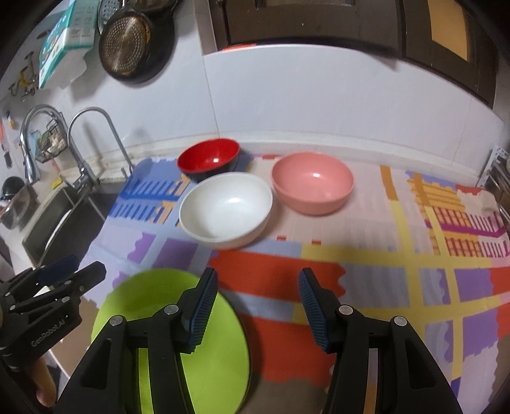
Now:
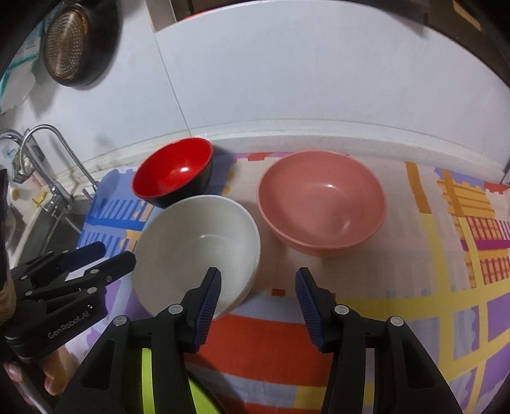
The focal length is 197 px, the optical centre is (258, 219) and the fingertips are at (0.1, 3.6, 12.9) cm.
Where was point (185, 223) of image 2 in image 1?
[219, 191]
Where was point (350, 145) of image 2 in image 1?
[337, 152]
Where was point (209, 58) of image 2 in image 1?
[241, 82]
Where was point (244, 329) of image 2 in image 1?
[255, 261]
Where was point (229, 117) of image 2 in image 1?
[251, 126]
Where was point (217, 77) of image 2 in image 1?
[246, 96]
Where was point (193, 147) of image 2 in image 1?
[224, 144]
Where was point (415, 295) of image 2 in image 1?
[382, 249]
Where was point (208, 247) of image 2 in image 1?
[234, 208]
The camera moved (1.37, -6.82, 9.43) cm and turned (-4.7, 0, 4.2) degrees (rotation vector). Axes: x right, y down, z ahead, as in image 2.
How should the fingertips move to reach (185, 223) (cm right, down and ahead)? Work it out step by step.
In image 1: (219, 191)
Lens distortion: small
With the camera's turn undone = (219, 191) rotated by (4.7, 0, -4.2) degrees = (216, 177)
Shift in y = 177 − 223 = -46 px
Pixels from centre = 177 − 219 = -42 px
Depth = (focal length × move down − pixels from centre × move ahead) / shift = (197 × (-6.82) − (-42) × 9.43) / (-46) = (-1343.54 − (-396.06)) / (-46) = -947.48 / (-46) = 20.6 cm
Right of the camera ≈ -8.0 cm
Down from the camera ≈ 0.4 cm
Offset = (right, down, depth) − fingertips = (-8.0, 0.4, 20.6) − (0.1, 3.6, 12.9) = (-8.1, -3.2, 7.7) cm
Between the fingers? no
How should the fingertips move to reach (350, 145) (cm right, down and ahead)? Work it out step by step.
In image 1: (337, 152)
Lens distortion: too large to triangulate
Estimated depth ≈ 25.1 cm
Right of the camera ≈ 13.6 cm
Down from the camera ≈ -10.8 cm
Offset = (right, down, depth) − fingertips = (13.6, -10.8, 25.1) − (0.1, 3.6, 12.9) = (13.5, -14.4, 12.2) cm
Between the fingers? no
